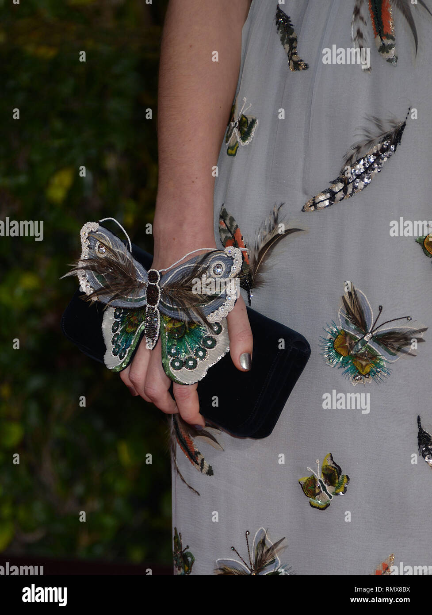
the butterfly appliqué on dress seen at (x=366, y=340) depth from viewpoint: 689 mm
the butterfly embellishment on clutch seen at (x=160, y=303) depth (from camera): 706 mm
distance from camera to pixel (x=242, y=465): 726 mm
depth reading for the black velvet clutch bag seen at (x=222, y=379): 696 mm
